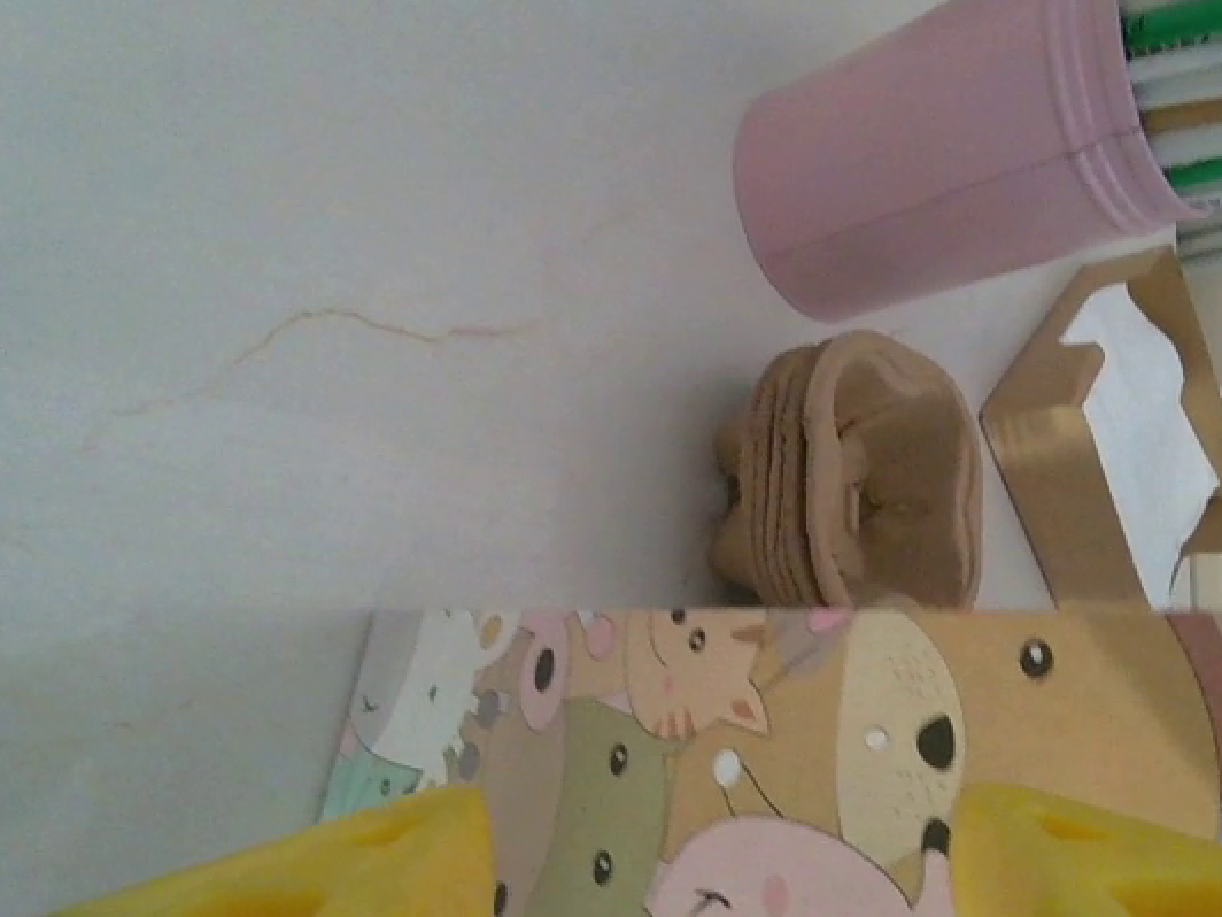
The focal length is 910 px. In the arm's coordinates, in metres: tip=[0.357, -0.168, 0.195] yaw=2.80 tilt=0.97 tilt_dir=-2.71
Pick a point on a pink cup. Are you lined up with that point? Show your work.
Pink cup: at (972, 148)
Going straight down, the gripper lands at: (186, 727)
Gap right in the image ≈ 0.192 m
Gap up in the image ≈ 0.182 m
Image right, in the arm's axes = (cos(yaw), sin(yaw)) = (cos(2.80), sin(2.80)) = (-0.942, 0.335)
Image up, in the arm's axes = (-sin(yaw), cos(yaw)) = (-0.335, -0.942)
Move = gap right · image right + gap up · image up = 0.192 · (-0.942, 0.335) + 0.182 · (-0.335, -0.942) = (-0.242, -0.107) m
New position = tip + move = (0.357, -0.168) + (-0.242, -0.107) = (0.115, -0.275) m
Distance to move = √((-0.242)² + (-0.107)²) = 0.265 m
Lined up (within 0.02 m)? 0.265 ≥ 0.02, so no
